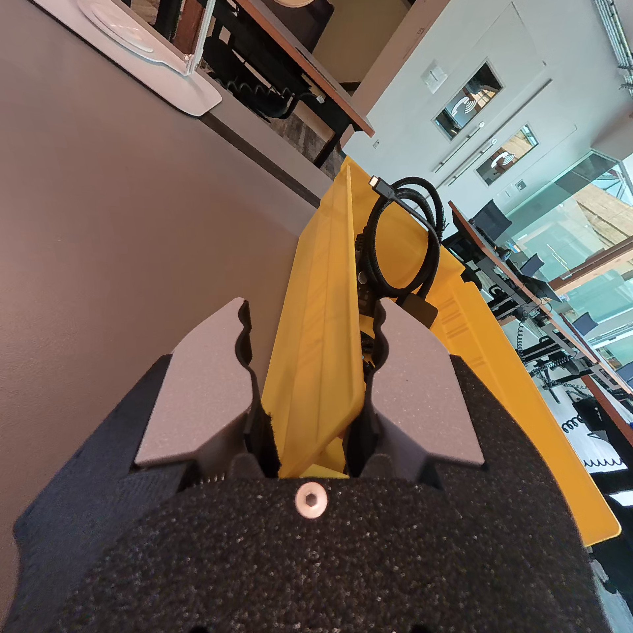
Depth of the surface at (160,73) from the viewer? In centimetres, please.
Roughly 33.5 centimetres.
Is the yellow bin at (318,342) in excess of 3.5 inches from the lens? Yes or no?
Yes.
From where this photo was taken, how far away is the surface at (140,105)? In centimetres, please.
Roughly 27.4 centimetres.
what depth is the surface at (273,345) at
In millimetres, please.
Roughly 206 millimetres.
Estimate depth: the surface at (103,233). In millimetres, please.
Roughly 168 millimetres.
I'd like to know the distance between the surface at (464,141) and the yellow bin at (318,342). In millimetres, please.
Roughly 5220 millimetres.
